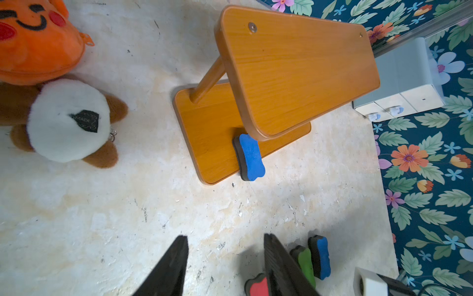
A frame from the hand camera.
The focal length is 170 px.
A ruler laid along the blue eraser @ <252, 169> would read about 0.069 m.
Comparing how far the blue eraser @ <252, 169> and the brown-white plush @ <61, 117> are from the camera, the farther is the blue eraser.
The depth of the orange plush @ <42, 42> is 0.135 m.
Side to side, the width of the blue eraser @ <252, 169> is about 0.037 m.
